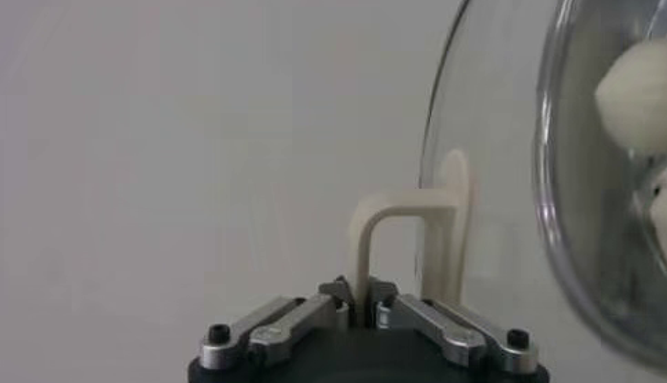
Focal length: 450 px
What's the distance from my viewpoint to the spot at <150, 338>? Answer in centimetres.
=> 58.3 cm.
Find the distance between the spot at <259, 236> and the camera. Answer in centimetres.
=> 55.2 cm.
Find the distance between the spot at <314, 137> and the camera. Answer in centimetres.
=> 52.9 cm.
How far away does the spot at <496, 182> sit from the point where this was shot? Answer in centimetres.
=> 50.9 cm.
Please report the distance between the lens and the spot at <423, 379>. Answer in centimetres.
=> 14.2 cm.
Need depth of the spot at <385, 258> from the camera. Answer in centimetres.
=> 54.2 cm.
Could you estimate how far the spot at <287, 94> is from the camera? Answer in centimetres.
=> 52.3 cm.
